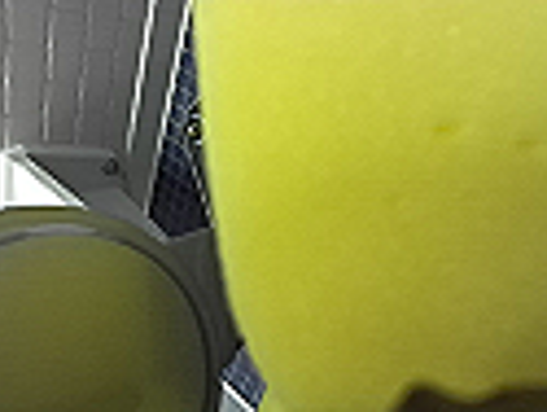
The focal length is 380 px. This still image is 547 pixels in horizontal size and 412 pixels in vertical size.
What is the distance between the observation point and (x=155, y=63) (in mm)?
1071

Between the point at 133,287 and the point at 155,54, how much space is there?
1033 millimetres

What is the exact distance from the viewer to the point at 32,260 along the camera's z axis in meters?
0.13

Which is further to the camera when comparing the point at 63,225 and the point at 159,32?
the point at 159,32

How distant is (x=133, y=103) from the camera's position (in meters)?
1.07

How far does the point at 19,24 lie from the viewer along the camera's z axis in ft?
2.52

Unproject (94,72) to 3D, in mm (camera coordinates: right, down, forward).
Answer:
(-424, -317, 940)

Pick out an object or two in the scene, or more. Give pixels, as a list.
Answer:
- sponge (435, 199)

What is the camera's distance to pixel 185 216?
125.6 cm

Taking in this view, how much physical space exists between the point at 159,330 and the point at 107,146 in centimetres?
101.8

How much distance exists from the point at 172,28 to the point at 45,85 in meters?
0.37

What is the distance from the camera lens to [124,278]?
0.16 m

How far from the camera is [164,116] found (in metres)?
1.19

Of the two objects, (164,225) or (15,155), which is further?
(164,225)

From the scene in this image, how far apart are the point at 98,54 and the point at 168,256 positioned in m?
0.91

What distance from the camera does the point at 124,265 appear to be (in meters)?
0.16

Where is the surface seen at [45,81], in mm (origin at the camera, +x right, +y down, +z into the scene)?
(-490, -270, 861)

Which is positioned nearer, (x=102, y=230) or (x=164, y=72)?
(x=102, y=230)
